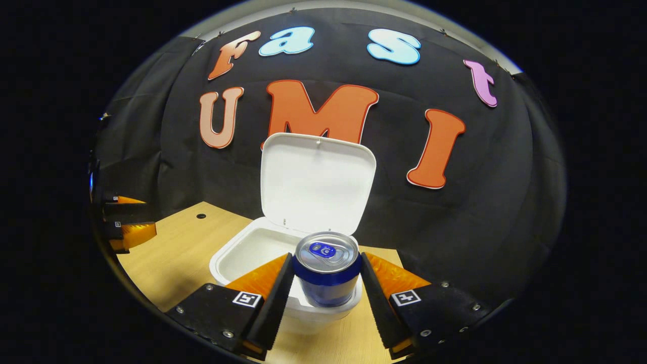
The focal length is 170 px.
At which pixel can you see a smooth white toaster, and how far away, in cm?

This image doesn't seem to have a smooth white toaster in it.

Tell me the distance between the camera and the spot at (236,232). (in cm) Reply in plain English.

Roughly 61.3 cm from the viewpoint.

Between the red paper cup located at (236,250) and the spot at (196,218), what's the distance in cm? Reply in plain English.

I don't see the red paper cup anywhere in the frame.

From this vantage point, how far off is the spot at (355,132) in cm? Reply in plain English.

The spot at (355,132) sits about 44.1 cm away.

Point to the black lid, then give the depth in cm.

I'd need a view that shows the black lid, and this one doesn't.

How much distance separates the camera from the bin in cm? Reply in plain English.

About 18.7 cm from the camera.

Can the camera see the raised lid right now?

yes

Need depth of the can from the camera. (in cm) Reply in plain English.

That's 10.6 cm.

